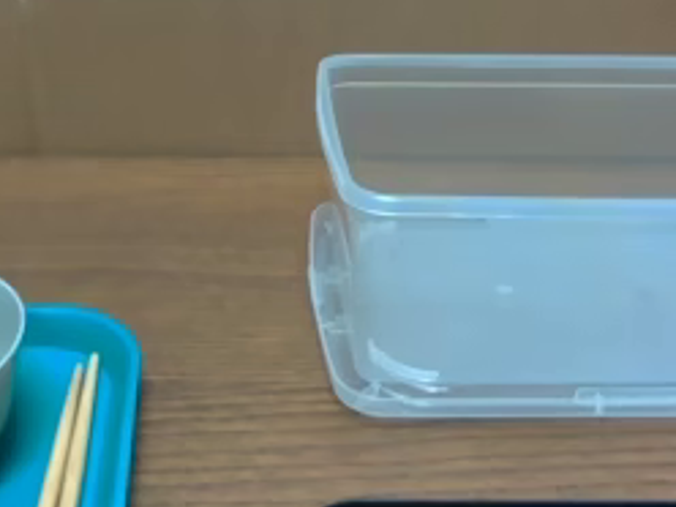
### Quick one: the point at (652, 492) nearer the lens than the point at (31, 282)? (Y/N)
Y

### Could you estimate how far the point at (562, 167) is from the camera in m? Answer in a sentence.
In camera coordinates, the point at (562, 167) has a depth of 0.530 metres.

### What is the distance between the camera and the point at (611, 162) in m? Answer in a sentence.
The distance between the lens and the point at (611, 162) is 0.532 metres.

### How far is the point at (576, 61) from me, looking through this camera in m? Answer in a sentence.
The photo places the point at (576, 61) at a depth of 0.505 metres.

